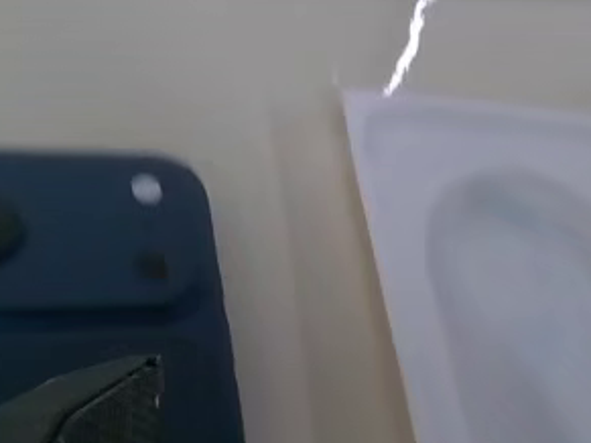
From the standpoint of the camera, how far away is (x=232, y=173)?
0.19m

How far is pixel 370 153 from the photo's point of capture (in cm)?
20.0

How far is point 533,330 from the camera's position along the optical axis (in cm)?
18.5

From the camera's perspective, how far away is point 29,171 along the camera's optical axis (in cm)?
16.7

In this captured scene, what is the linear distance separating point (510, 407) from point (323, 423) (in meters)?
0.04

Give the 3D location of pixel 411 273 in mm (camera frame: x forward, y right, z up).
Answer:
(183, 27, -12)

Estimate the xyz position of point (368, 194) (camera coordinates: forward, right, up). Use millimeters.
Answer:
(193, 18, 6)

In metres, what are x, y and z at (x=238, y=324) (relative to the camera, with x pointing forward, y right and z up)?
(0.170, -0.012, -0.022)

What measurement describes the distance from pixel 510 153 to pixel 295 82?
6.0 centimetres

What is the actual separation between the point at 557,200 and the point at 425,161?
39 millimetres

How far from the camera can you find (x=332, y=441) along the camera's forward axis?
156 mm

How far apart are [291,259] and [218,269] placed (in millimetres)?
25

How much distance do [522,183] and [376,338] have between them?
65 millimetres

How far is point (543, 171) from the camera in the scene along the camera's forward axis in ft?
0.70

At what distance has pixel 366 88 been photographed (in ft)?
0.72

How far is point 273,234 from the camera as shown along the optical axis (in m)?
0.19

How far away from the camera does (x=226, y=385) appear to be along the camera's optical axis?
0.15 meters

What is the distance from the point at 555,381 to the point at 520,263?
3.3 centimetres
